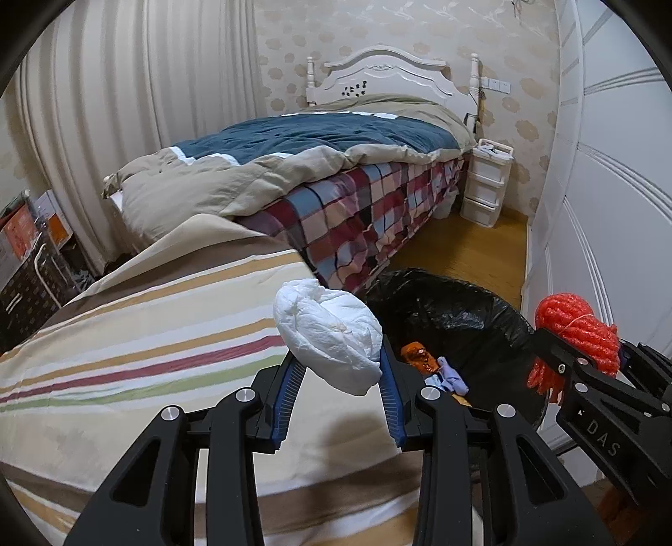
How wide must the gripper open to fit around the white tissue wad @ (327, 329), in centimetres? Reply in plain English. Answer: Width-wise, the white tissue wad @ (327, 329) comes in at 4.8 centimetres.
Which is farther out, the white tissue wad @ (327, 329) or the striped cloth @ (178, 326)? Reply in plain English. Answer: Of the white tissue wad @ (327, 329) and the striped cloth @ (178, 326), the one with the larger depth is the striped cloth.
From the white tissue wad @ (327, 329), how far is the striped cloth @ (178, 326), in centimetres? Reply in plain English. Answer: The actual distance between the white tissue wad @ (327, 329) and the striped cloth @ (178, 326) is close to 19.9 centimetres.
